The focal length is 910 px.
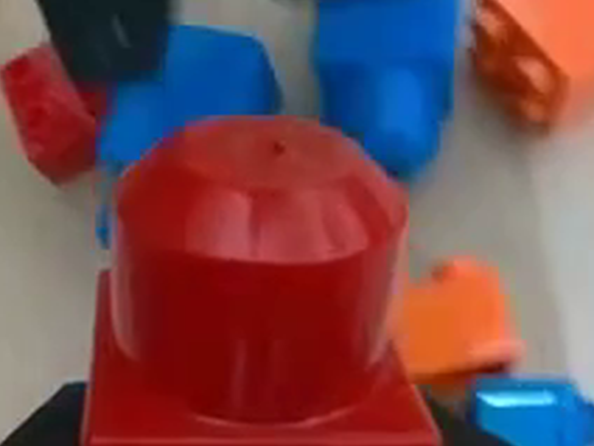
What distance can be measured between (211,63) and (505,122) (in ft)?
0.24

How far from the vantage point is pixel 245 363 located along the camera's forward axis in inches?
3.06

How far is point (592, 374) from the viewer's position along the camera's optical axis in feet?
0.71

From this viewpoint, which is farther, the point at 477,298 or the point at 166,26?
the point at 477,298

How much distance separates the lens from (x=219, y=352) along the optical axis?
3.06 inches

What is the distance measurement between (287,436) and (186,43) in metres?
0.16

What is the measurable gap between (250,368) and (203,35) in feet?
0.52

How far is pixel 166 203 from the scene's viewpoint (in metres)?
0.08

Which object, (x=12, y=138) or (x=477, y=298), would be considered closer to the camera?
(x=477, y=298)

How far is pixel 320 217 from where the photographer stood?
77 millimetres

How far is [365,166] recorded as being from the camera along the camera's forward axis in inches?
3.29

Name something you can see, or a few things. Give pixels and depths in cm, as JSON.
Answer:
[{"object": "red single-stud brick", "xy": [259, 416], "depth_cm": 8.0}]

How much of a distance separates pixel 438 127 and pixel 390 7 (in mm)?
30

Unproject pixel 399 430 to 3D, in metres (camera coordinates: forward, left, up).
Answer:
(0.081, -0.009, -0.018)

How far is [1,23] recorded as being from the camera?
271 mm

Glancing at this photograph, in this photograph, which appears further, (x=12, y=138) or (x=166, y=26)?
(x=12, y=138)

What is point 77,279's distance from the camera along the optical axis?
0.24 meters

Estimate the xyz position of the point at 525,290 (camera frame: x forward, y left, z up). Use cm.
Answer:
(22.4, -5.2, -1.6)
